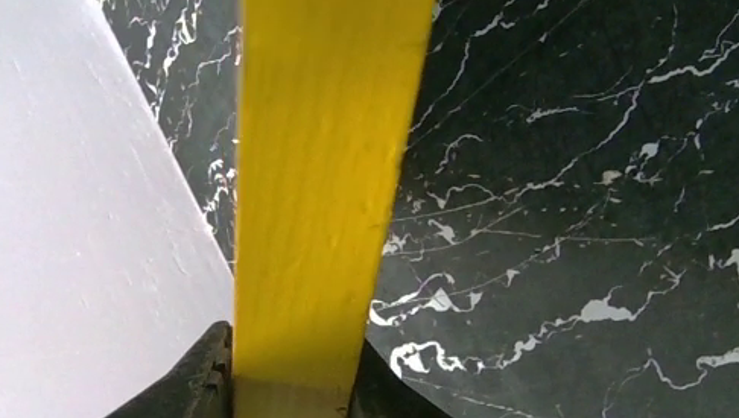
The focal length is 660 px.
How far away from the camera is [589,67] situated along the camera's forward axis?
0.988ft

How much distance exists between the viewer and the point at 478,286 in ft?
1.27

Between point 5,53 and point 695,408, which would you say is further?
point 5,53

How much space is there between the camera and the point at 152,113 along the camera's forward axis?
65.7cm

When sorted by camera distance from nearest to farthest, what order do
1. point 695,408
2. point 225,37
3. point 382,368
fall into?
1. point 382,368
2. point 695,408
3. point 225,37

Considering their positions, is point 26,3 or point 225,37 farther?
point 26,3

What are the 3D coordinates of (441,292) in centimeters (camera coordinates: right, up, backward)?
(4.3, -5.2, -41.2)

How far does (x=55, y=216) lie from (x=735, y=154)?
1.718ft

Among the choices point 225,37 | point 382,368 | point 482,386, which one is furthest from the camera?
point 225,37

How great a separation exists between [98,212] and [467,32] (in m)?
0.40

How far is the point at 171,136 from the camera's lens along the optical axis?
2.093ft

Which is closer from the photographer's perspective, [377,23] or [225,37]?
[377,23]

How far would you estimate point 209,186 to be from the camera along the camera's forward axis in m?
0.61

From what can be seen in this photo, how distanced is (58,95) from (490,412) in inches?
19.49

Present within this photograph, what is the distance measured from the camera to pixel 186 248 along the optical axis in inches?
24.56

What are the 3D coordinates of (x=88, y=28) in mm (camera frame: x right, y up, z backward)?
(-293, 188, -669)

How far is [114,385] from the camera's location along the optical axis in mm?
539

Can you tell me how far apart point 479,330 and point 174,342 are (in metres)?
0.31

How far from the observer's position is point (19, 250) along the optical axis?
1.784 ft

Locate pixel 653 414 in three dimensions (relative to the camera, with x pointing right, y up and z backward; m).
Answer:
(0.136, -0.100, -0.326)

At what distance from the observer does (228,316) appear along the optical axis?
2.024 ft

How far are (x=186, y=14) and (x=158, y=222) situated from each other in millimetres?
197
